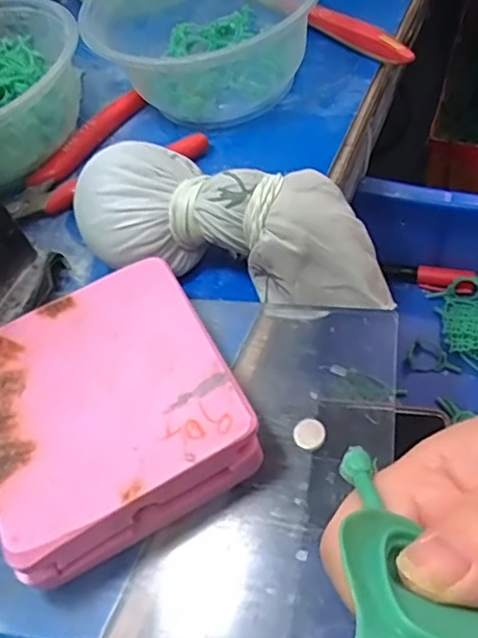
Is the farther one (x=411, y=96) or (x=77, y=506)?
(x=411, y=96)

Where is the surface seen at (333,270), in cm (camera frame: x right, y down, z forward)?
(4.0, -2.1, 26.1)

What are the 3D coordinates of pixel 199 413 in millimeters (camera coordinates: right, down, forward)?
(-13, 32, 217)

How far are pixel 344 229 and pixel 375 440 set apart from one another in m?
0.09

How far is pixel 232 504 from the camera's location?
9.12 inches

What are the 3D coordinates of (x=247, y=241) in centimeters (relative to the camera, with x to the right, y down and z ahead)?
(0.4, -3.4, 26.4)

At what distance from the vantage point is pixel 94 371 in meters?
0.24

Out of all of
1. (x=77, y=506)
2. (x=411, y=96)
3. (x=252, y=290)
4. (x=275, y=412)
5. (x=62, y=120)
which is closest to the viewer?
(x=77, y=506)

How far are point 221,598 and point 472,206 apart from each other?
27.0 centimetres

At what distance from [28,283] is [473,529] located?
22.5cm

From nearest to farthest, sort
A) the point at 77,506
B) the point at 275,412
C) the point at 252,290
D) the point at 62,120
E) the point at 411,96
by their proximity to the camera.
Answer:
1. the point at 77,506
2. the point at 275,412
3. the point at 252,290
4. the point at 62,120
5. the point at 411,96

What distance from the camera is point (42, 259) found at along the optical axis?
11.94 inches

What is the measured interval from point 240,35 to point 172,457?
0.28 meters

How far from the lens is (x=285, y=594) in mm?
213

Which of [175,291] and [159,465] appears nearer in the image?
[159,465]

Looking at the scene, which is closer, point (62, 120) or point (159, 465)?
point (159, 465)

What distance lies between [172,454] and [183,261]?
10.3 cm

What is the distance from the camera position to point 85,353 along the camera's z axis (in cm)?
24.2

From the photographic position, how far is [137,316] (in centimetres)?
24.7

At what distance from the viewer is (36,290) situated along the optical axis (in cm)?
29.2

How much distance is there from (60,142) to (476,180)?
42.0cm

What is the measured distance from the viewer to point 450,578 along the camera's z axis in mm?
134

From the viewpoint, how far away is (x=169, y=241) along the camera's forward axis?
10.87 inches
